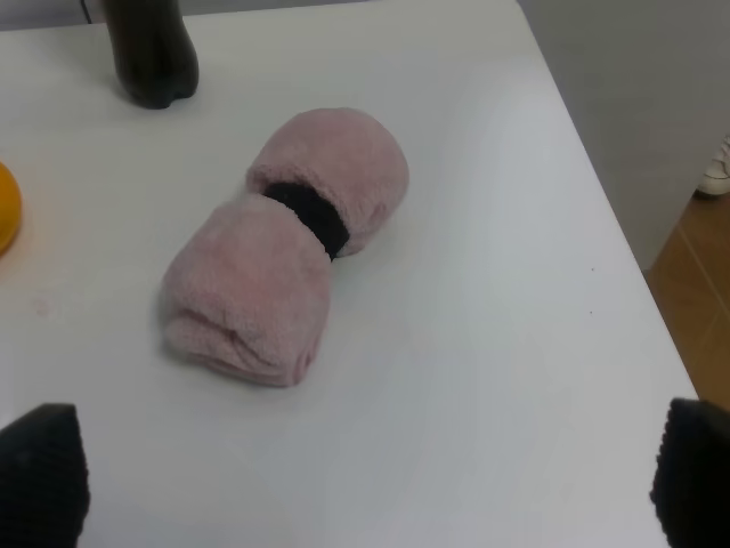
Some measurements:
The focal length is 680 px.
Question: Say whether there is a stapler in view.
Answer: No, there is no stapler in view.

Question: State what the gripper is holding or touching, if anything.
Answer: The gripper is not holding or touching anything.

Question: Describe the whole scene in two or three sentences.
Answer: A fuzzy pink cloth bundle, cinched around the middle by a black band, lies on a white surface. A dark, rounded object stands at the top left, and part of a yellow-orange object shows at the left edge. Black gripper tips appear in the lower corners, and a brown floor is visible on the right.

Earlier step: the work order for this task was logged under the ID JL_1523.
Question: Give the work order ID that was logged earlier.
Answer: The work order ID logged earlier was JL_1523.

Question: Which is more close to camera, point (429, 430) or point (65, 419)?
Answer: point (65, 419)

